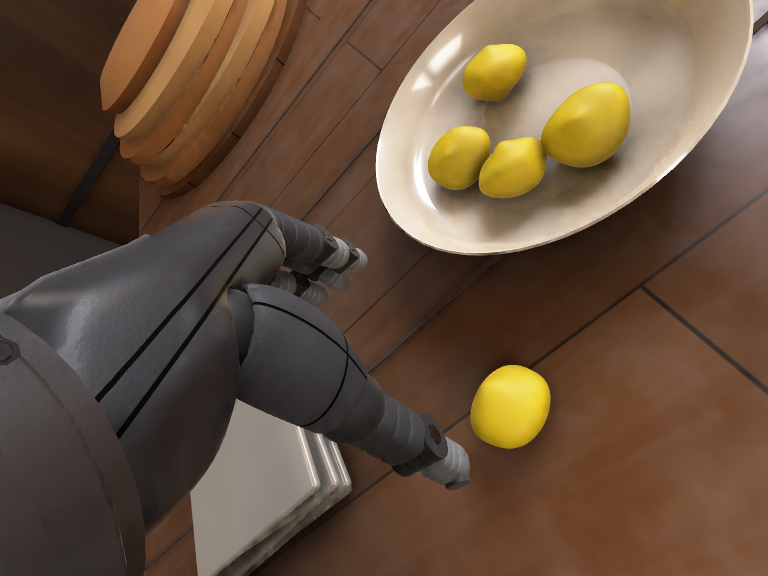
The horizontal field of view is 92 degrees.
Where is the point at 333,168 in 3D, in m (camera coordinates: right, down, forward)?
(-0.067, -0.158, 0.495)

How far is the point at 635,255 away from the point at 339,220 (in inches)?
12.10

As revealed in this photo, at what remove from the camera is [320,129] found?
0.548m

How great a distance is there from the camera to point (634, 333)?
0.233 meters

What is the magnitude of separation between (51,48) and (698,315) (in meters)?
1.751

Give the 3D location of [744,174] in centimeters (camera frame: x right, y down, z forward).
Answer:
(21.6, -6.8, 22.4)

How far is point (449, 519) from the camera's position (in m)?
0.267

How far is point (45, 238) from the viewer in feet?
4.757

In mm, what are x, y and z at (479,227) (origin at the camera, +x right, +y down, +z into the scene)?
(79, -50, 310)

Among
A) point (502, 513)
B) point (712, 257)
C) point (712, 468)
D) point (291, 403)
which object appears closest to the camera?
point (291, 403)

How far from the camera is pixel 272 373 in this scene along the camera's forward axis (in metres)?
0.075

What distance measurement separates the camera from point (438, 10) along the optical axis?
46.1 centimetres

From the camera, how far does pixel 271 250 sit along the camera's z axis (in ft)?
0.322

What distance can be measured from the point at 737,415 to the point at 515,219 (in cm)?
17.6

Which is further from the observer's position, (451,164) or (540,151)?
(451,164)

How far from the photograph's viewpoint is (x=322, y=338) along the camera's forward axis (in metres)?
0.082

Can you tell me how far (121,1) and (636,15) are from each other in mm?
1522

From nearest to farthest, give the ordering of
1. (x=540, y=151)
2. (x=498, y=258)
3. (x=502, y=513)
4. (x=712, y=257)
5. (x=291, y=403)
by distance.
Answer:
(x=291, y=403), (x=712, y=257), (x=502, y=513), (x=540, y=151), (x=498, y=258)

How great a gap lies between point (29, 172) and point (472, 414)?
1.855 m

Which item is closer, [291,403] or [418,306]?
[291,403]

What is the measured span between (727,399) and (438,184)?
10.12 inches

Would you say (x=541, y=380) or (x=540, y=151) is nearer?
(x=541, y=380)

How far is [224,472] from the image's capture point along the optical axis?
362mm
